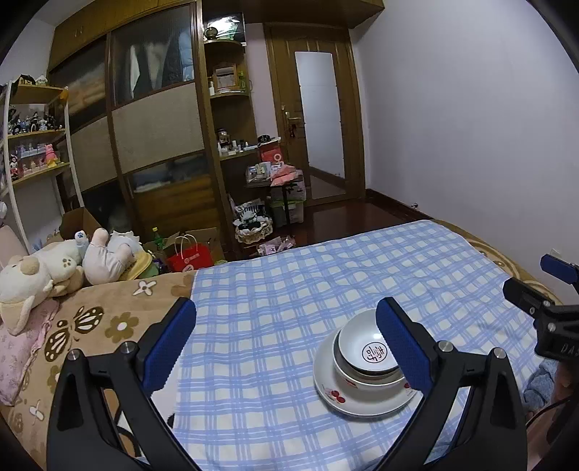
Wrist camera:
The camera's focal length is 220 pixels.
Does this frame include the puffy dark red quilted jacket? No
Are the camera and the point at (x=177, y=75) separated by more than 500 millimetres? Yes
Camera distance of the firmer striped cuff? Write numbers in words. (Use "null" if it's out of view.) null
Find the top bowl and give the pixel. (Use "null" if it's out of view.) (x=373, y=350)
